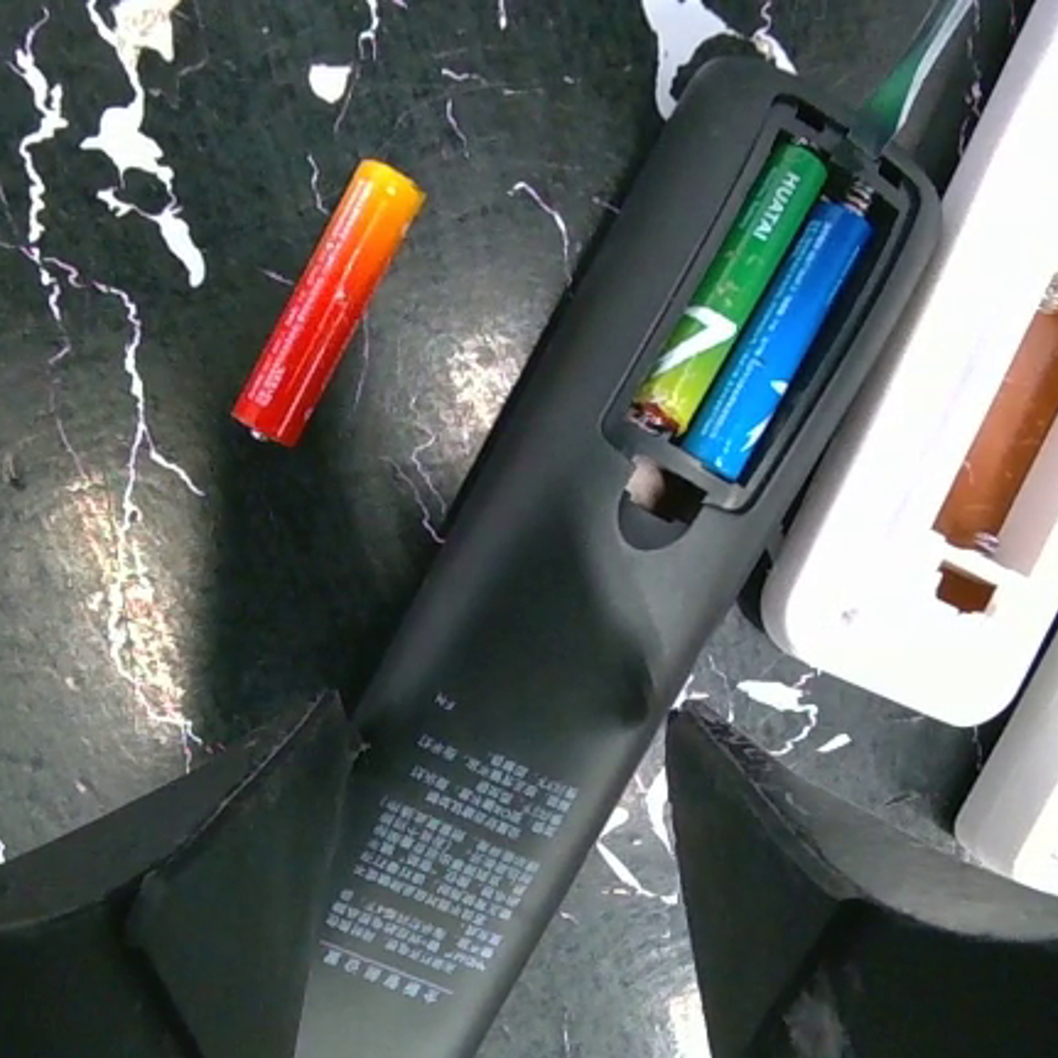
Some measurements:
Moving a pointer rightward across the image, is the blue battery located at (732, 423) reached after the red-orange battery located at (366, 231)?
yes
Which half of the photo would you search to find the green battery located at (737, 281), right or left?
right
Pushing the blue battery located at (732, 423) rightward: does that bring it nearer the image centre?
no
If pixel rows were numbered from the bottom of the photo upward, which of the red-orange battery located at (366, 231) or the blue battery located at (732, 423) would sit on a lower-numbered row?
the blue battery
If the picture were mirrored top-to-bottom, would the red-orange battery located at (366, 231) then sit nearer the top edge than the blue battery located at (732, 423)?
no
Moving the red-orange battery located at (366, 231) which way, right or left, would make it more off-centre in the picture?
left
